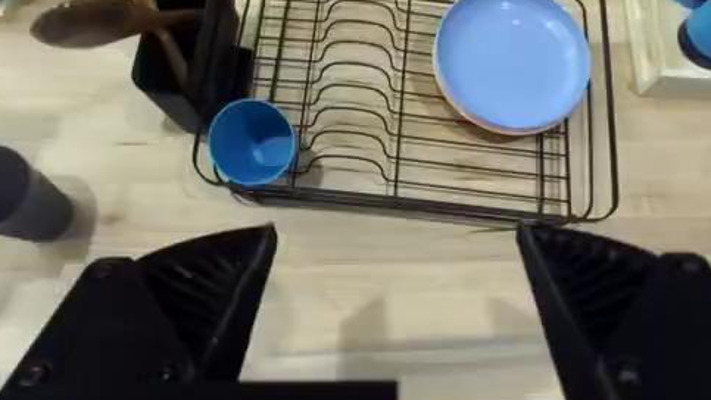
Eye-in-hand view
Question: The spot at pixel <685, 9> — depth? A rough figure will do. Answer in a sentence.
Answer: The distance from the camera to the spot at pixel <685, 9> is 0.60 m.

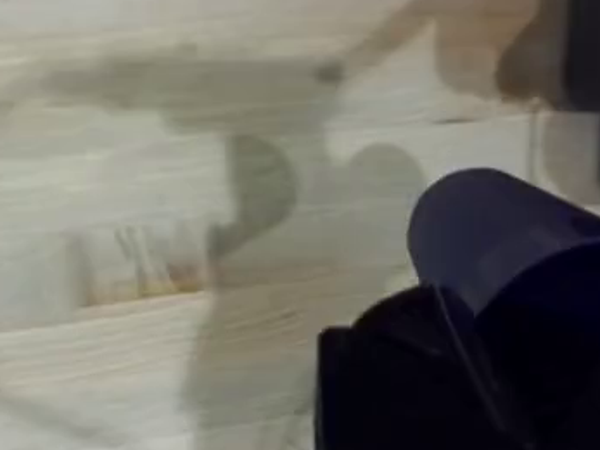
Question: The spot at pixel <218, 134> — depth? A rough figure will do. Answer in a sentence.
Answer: The distance from the camera to the spot at pixel <218, 134> is 0.39 m.

